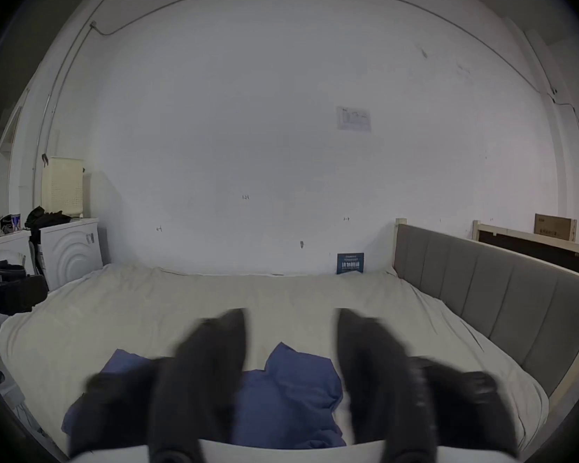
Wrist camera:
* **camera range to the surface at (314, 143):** 111.7 centimeters
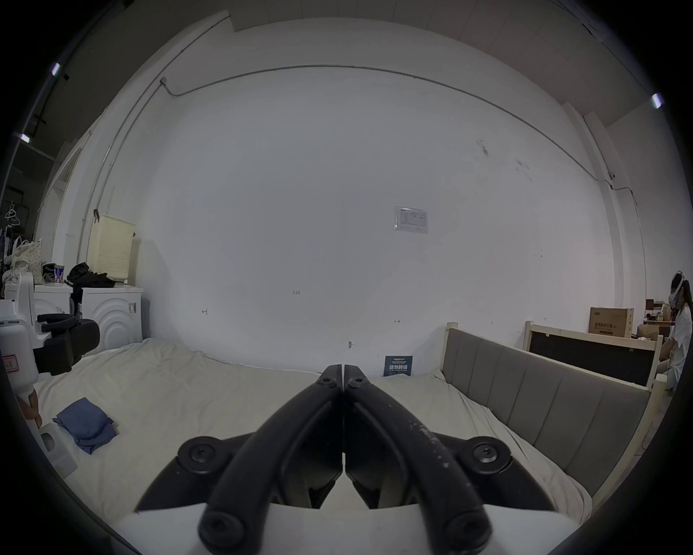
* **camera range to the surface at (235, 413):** 56.9 centimeters
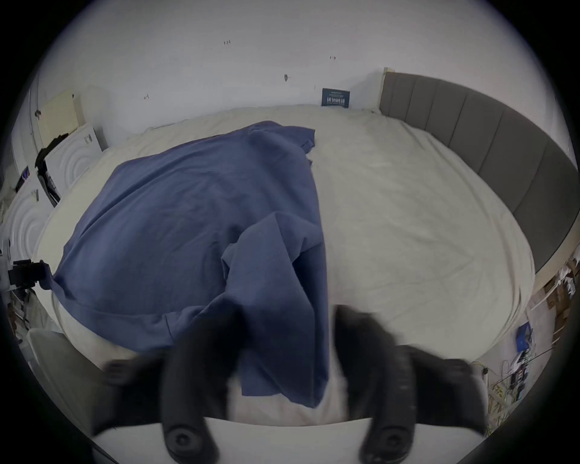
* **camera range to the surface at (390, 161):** 31.6 centimeters
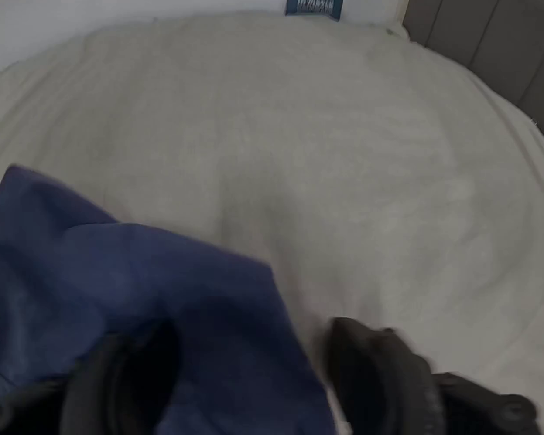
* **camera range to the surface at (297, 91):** 21.4 centimeters
